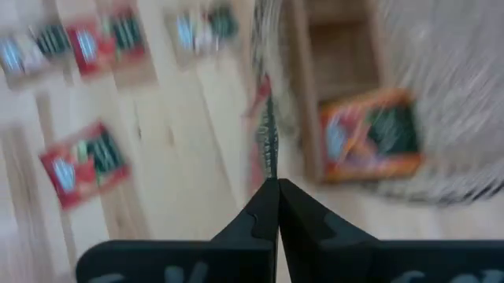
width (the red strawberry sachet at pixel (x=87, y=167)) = 7.3 centimetres
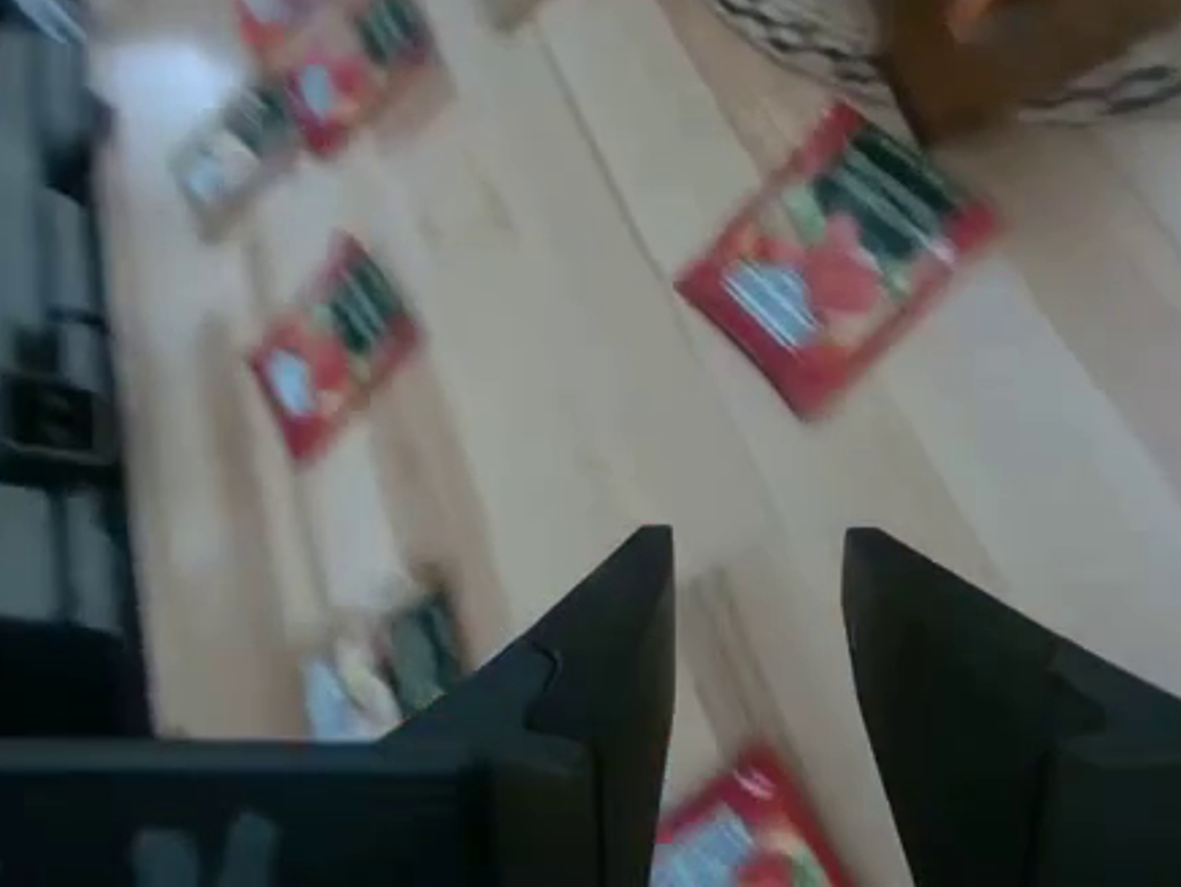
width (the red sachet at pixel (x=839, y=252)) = 7.4 centimetres
